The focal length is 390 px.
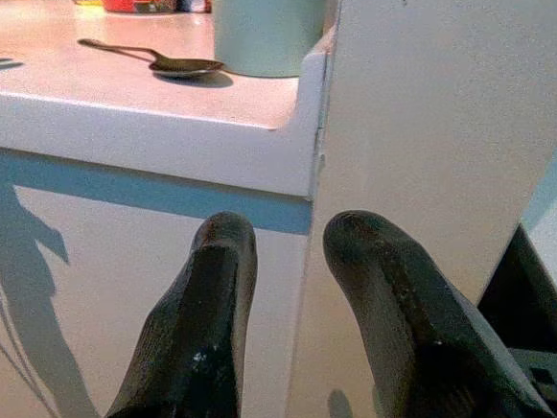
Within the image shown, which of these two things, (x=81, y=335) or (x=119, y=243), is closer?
(x=119, y=243)

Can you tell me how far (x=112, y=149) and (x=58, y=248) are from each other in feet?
0.435

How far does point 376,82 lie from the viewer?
162 mm

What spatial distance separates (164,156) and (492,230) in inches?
6.55

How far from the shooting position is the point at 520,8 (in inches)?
5.34

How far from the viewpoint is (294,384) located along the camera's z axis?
292 millimetres

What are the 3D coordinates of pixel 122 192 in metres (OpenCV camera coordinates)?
(-0.100, -0.011, 0.244)

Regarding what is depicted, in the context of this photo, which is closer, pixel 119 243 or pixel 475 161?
pixel 475 161

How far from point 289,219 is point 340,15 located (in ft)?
0.348

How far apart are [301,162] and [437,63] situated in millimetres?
71

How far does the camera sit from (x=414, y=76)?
156mm

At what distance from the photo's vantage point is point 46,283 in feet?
1.085

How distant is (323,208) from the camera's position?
0.667ft

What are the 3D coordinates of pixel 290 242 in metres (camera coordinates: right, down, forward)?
(0.007, 0.019, 0.227)

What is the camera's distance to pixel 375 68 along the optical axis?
0.159 metres

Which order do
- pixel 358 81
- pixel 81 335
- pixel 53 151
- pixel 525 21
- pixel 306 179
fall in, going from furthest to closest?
pixel 81 335 > pixel 53 151 > pixel 306 179 > pixel 358 81 > pixel 525 21

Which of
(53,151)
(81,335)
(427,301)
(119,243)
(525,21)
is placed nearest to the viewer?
(427,301)

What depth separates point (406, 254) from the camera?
0.250 ft

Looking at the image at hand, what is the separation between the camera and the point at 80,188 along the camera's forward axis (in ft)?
0.833

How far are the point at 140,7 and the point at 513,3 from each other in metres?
0.558

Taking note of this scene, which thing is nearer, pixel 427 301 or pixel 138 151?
pixel 427 301

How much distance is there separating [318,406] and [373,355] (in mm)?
250

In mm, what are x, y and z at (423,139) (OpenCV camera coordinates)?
(62, -30, 169)
